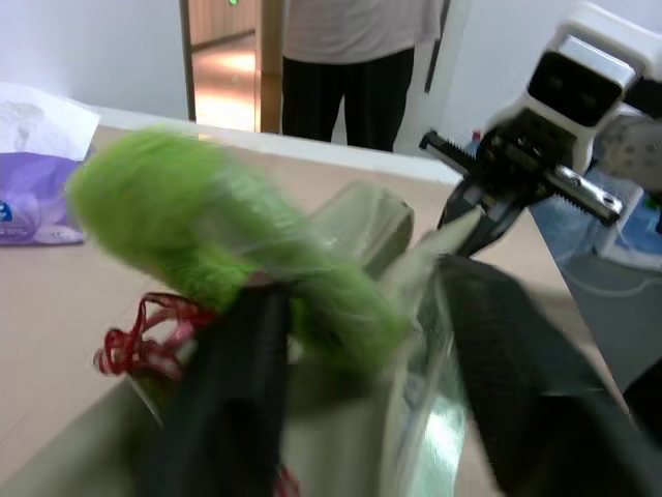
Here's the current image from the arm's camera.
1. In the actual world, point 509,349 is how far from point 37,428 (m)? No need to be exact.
approx 0.27 metres
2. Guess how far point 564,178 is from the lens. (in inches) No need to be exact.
9 inches, roughly.
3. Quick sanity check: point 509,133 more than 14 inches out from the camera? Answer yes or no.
no
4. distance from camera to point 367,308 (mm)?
96 millimetres from the camera.
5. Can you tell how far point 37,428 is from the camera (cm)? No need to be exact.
Estimated at 23 centimetres.
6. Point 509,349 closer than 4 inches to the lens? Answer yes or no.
yes
